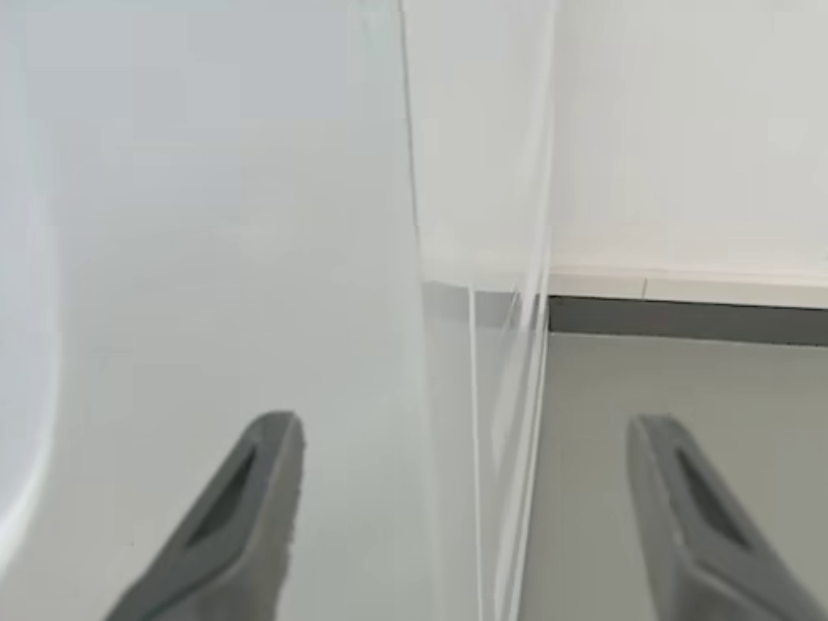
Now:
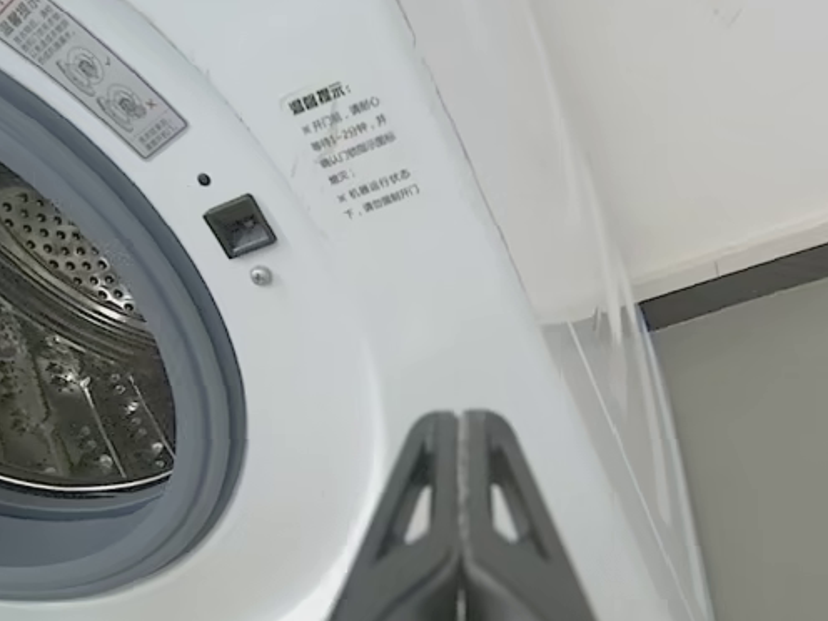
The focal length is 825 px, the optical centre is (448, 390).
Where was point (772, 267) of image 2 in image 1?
[700, 310]
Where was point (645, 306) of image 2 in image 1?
[553, 302]
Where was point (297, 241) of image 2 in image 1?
out of view
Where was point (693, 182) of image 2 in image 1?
[657, 182]
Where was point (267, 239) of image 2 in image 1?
out of view
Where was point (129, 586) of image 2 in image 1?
out of view
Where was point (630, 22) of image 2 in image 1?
out of view
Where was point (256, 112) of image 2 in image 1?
out of view
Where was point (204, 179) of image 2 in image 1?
out of view
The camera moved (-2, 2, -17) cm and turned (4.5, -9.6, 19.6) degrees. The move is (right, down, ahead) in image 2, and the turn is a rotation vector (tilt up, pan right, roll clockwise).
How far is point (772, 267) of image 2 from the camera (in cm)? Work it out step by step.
Same point in image 1: (700, 310)
Lens distortion: small
Without the rotation = (700, 310) rotated by (-4.5, 9.6, -19.6) degrees = (821, 262)
Parallax in x = 821 - 772 = 49 px
Pixels from centre = 821 - 448 = 373 px
Depth = (focal length × move right - pixels from centre × move ahead) / parallax = (825 × (-2) - 373 × (-17)) / 49 = (-1650 - (-6341)) / 49 = 4691 / 49 = 95.7 cm
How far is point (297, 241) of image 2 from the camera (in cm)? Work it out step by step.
Same point in image 1: out of view, so can't triangulate
Estimated depth ≈ 33.2 cm
